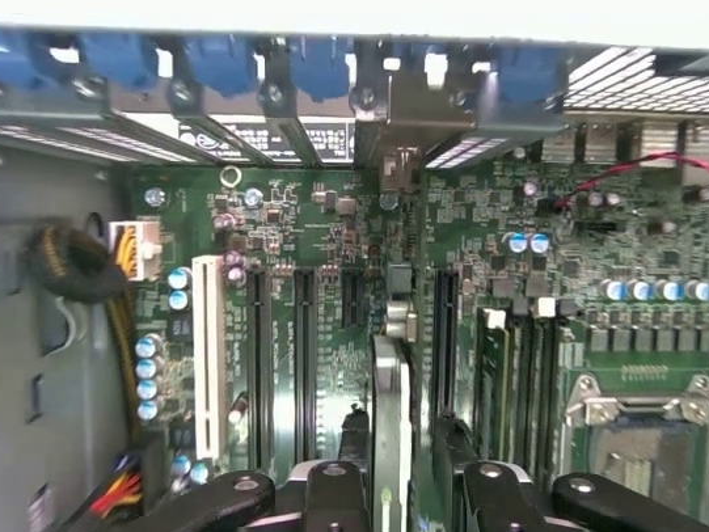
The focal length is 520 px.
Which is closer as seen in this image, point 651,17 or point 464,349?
point 651,17

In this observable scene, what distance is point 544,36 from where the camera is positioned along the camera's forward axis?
7.4 centimetres

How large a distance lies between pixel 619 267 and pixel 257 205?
0.16 meters

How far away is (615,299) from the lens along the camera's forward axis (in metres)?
0.22

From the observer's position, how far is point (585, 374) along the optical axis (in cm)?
23.2

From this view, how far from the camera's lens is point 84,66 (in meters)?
0.11

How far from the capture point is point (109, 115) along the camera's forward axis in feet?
0.39

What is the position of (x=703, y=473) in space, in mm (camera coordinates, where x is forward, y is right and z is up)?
(235, 166, -99)

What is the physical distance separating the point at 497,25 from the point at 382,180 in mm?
109

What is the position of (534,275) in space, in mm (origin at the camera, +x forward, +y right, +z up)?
(227, 80, -4)

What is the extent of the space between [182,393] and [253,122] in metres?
0.15

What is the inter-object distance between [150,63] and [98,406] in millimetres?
156

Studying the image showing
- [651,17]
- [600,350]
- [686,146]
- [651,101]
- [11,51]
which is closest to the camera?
[651,17]

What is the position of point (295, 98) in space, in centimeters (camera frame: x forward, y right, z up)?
(11.5, -1.3, 3.7)

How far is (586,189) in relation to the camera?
220 millimetres

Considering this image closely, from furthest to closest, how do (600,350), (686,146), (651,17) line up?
1. (600,350)
2. (686,146)
3. (651,17)

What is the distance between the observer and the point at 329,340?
230 millimetres

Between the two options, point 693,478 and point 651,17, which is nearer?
point 651,17

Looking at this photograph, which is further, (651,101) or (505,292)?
(505,292)

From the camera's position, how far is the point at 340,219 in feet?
0.74

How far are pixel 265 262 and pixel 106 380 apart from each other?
81 mm

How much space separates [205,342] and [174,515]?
0.14 meters

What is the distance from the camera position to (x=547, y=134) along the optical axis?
12.0 centimetres
